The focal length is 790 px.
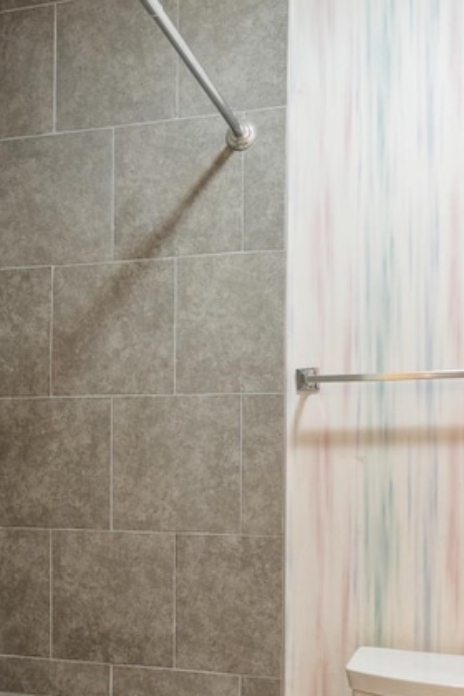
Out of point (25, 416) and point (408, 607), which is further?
point (25, 416)

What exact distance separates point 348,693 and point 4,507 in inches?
38.1

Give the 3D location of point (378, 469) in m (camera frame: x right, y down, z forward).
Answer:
(0.33, 0.27, 1.74)

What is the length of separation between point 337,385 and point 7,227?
0.94 m

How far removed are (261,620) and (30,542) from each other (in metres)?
0.62

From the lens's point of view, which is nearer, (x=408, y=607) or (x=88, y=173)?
(x=408, y=607)

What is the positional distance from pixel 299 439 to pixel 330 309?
0.30 metres

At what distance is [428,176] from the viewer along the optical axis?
1819 millimetres

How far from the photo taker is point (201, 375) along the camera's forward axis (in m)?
1.87

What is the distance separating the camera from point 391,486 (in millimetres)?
1723

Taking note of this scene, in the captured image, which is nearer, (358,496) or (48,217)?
(358,496)

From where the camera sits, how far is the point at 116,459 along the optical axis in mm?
1901

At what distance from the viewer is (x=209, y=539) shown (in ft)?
5.91

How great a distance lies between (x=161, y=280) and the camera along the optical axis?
76.3 inches

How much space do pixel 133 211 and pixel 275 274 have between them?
15.4 inches

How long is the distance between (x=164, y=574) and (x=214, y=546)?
0.47 feet

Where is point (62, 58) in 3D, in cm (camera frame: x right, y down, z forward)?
(-41, -69, 211)

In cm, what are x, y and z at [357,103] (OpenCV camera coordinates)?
(28, -53, 189)

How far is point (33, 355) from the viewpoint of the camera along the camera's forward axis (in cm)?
201

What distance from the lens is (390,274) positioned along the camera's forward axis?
181 cm

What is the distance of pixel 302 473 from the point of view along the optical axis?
1781mm
